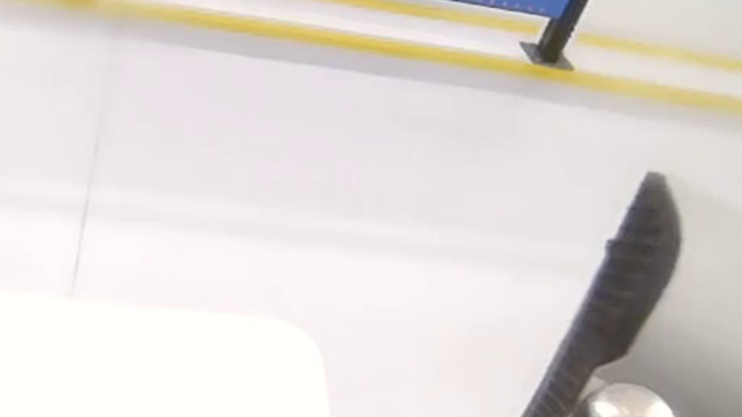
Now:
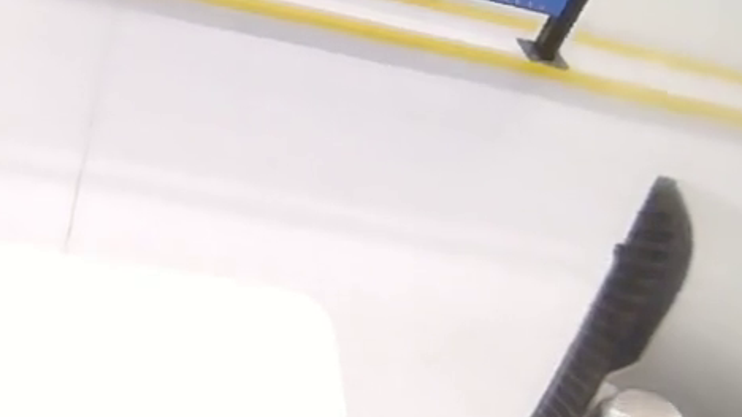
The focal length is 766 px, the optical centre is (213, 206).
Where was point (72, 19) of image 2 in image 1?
[72, 53]
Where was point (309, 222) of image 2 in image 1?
[317, 241]
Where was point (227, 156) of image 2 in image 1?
[232, 179]
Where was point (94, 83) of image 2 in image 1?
[96, 114]
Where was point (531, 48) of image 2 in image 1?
[534, 51]
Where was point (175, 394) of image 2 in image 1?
out of view
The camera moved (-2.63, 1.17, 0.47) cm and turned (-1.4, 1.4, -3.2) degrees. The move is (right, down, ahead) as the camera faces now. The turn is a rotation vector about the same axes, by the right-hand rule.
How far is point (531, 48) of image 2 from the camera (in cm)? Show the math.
Same point in image 1: (534, 51)
Lens distortion: small
With the camera's turn undone = (534, 51) rotated by (1.4, -1.4, 3.2) degrees = (522, 51)
Parallax in x = 522 - 531 = -9 px, too small to triangulate
Depth by eye ≈ 226.8 cm
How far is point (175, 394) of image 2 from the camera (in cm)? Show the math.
Same point in image 1: out of view, so can't triangulate
Depth by eye ≈ 43.0 cm
